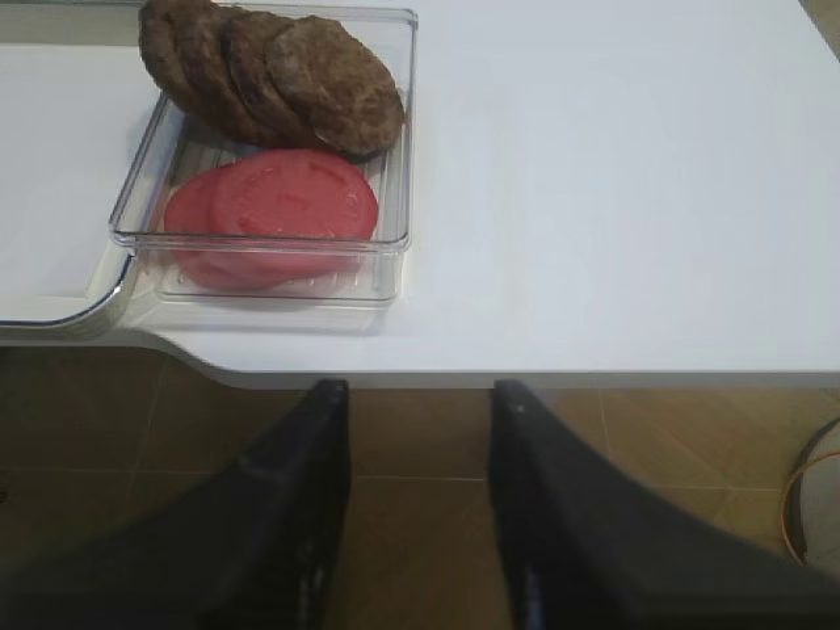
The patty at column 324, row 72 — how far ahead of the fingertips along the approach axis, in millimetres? 274 millimetres
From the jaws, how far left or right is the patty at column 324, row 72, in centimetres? 5.3 centimetres left
